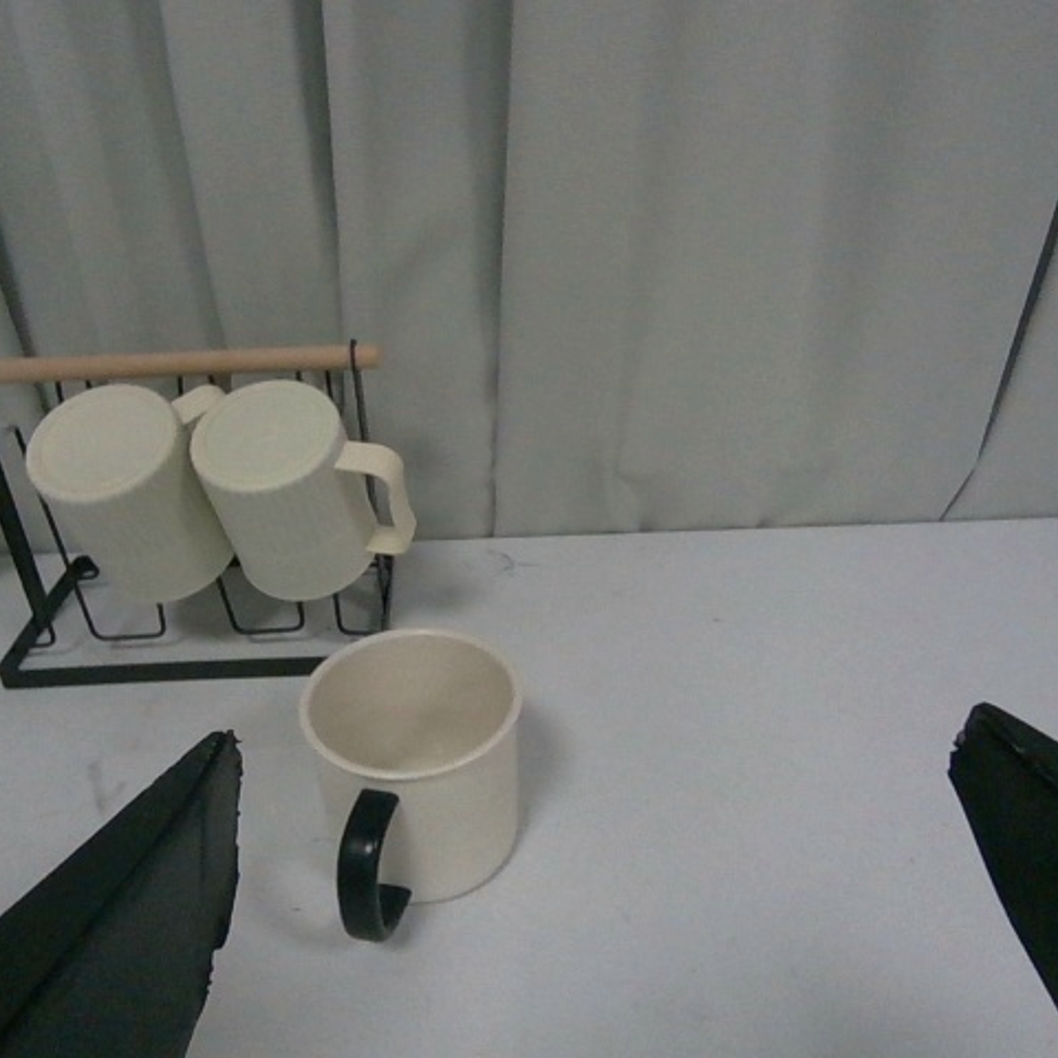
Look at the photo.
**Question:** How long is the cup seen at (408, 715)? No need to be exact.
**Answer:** 12 cm

